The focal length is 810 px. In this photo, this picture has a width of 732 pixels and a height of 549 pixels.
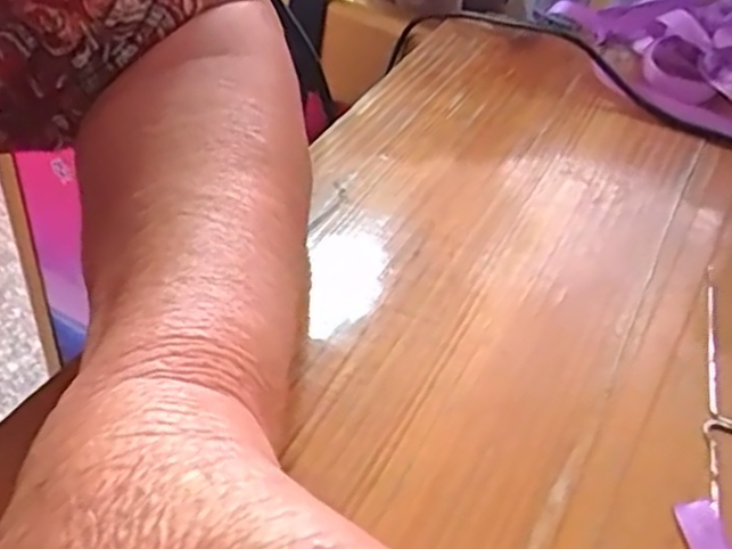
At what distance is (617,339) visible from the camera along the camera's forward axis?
0.26 meters

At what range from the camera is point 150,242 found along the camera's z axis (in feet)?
0.59

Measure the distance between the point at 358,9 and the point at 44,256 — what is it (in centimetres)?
50.0

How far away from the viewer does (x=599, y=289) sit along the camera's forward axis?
273 millimetres

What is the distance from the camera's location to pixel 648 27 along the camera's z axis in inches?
16.44

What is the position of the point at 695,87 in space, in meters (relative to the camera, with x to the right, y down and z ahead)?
(0.150, -0.085, 0.374)

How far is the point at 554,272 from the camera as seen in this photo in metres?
0.28

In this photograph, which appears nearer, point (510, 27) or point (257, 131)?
point (257, 131)

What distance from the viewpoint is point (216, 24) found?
0.829 ft

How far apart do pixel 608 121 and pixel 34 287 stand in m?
0.72

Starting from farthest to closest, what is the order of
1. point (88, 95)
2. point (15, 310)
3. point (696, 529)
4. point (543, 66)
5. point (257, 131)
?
point (15, 310)
point (543, 66)
point (88, 95)
point (257, 131)
point (696, 529)

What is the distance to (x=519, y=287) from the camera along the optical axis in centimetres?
27.2

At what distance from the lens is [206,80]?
23.2cm

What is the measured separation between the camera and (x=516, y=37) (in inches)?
16.44

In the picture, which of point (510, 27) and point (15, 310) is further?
point (15, 310)

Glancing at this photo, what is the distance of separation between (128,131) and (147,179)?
32mm

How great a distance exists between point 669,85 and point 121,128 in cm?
25.5

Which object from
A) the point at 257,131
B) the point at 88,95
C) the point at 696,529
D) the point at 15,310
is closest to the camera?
the point at 696,529

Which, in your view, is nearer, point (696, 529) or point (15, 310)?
point (696, 529)

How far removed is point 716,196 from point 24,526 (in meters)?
0.30

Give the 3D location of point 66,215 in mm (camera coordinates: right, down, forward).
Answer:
(-297, -57, 811)

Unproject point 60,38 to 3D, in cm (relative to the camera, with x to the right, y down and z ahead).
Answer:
(-8.4, -6.5, 23.0)

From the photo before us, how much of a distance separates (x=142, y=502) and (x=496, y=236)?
8.36 inches
